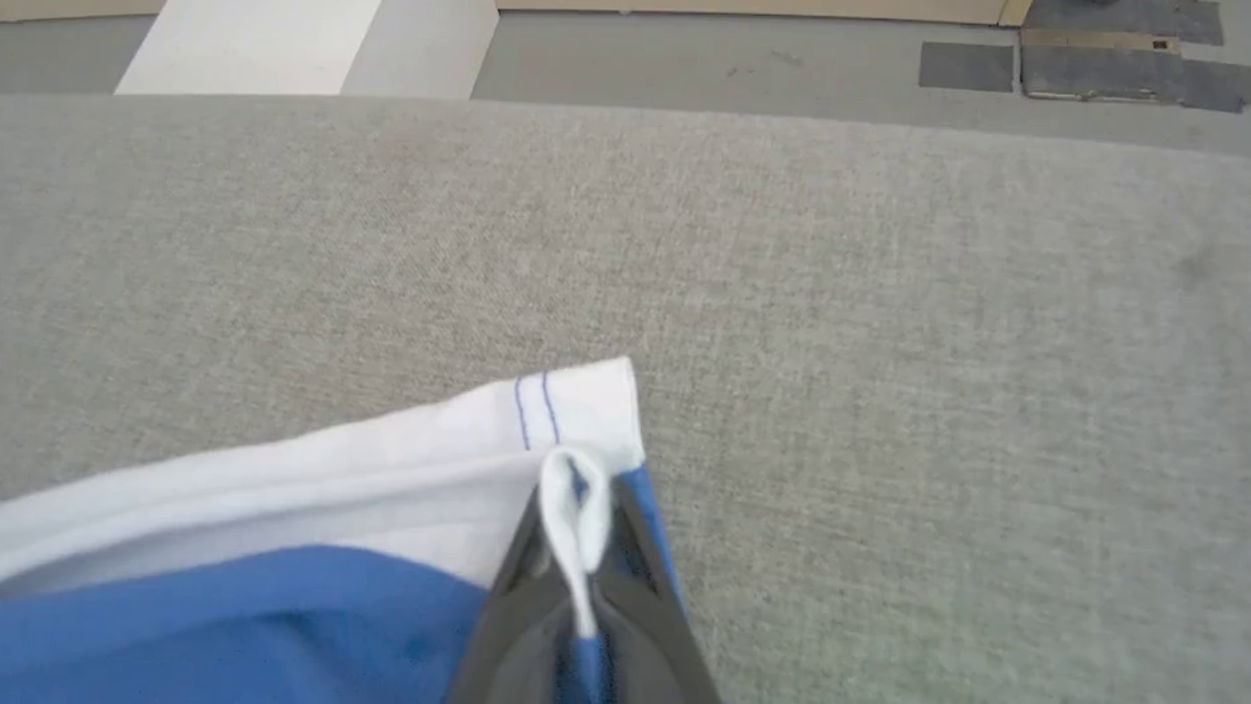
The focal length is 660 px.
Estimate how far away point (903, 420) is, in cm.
10.2
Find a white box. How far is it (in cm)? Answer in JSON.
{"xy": [318, 20], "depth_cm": 48.8}
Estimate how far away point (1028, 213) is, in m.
0.116
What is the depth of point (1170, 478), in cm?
9.1
